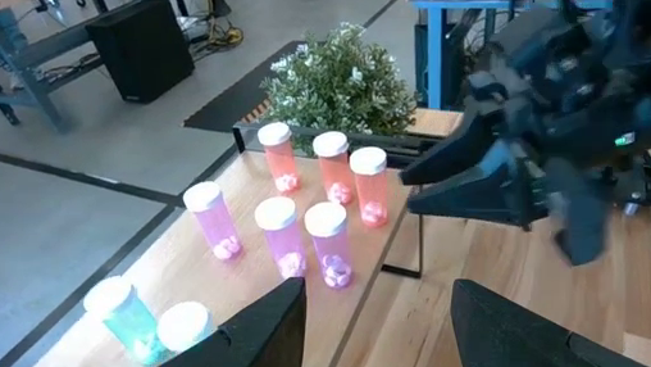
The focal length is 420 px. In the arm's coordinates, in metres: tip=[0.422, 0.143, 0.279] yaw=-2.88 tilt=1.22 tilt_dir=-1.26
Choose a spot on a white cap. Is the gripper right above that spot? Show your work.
White cap: pixel (367, 161)
Going straight down, the gripper lands: below the picture
Offset right in the picture ~ -0.007 m
Offset up in the picture ~ 0.192 m
Picture right, in the arm's axes = (cos(yaw), sin(yaw)) = (cos(-2.88), sin(-2.88)) = (-0.966, -0.259)
Picture up, in the arm's axes = (-sin(yaw), cos(yaw)) = (0.259, -0.966)
Move = offset right * picture right + offset up * picture up = -0.007 * (-0.966, -0.259) + 0.192 * (0.259, -0.966) = (0.056, -0.184) m
New position = tip + move = (0.422, 0.143) + (0.056, -0.184) = (0.478, -0.041) m
Distance to move = sqrt(0.056**2 + (-0.184)**2) = 0.192 m
Lined up (within 0.02 m)? 0.192 >= 0.02, so no
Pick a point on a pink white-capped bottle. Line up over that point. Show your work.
Pink white-capped bottle: pixel (273, 134)
Going straight down, the gripper lands: below the picture
Offset right in the picture ~ -0.086 m
Offset up in the picture ~ 0.252 m
Picture right, in the arm's axes = (cos(yaw), sin(yaw)) = (cos(-2.88), sin(-2.88)) = (-0.966, -0.259)
Picture up, in the arm's axes = (-sin(yaw), cos(yaw)) = (0.259, -0.966)
Move = offset right * picture right + offset up * picture up = -0.086 * (-0.966, -0.259) + 0.252 * (0.259, -0.966) = (0.148, -0.221) m
New position = tip + move = (0.422, 0.143) + (0.148, -0.221) = (0.570, -0.078) m
Distance to move = sqrt(0.148**2 + (-0.221)**2) = 0.266 m
Lined up already (within 0.02 m)? 0.266 >= 0.02, so no
